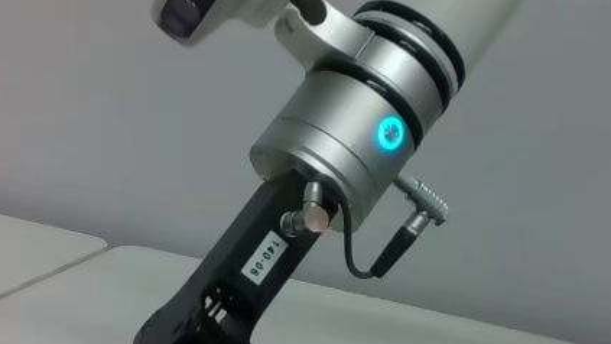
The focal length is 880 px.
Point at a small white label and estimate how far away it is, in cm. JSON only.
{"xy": [260, 265], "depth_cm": 37.5}
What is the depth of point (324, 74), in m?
0.410
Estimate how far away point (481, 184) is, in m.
0.799
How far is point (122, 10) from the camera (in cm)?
84.2
